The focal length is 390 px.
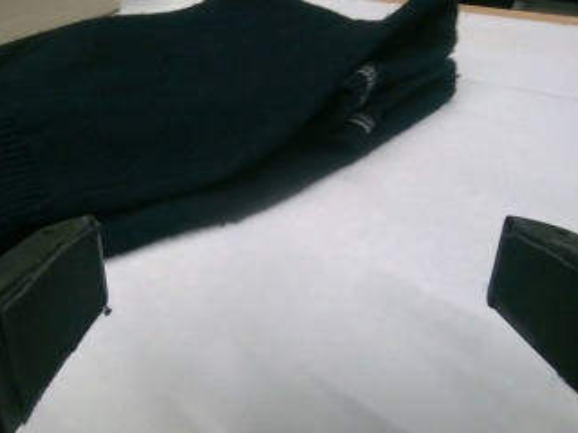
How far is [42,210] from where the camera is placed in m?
0.162

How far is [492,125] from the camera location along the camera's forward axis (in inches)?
9.63

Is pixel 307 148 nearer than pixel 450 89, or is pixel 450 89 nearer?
pixel 307 148

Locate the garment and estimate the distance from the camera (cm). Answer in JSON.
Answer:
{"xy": [152, 116], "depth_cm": 19.4}

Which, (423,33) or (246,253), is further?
(423,33)

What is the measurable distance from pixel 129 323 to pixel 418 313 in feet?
0.355

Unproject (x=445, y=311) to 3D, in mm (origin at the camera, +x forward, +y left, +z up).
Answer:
(150, -58, -35)

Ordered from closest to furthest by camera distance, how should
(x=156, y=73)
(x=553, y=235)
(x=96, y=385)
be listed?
(x=553, y=235), (x=96, y=385), (x=156, y=73)

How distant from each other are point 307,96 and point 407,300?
0.371 feet

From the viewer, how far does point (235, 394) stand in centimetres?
12.6

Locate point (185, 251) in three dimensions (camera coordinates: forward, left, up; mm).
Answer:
(169, 46, -15)

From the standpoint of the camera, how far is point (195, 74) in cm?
25.0

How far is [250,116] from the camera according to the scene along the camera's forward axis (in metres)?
0.205

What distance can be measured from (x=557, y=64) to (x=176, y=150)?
29.4 centimetres

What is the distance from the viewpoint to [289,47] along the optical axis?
27.4 cm

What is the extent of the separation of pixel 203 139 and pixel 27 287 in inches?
5.57

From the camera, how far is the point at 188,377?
5.08 inches

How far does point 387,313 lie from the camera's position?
149 mm
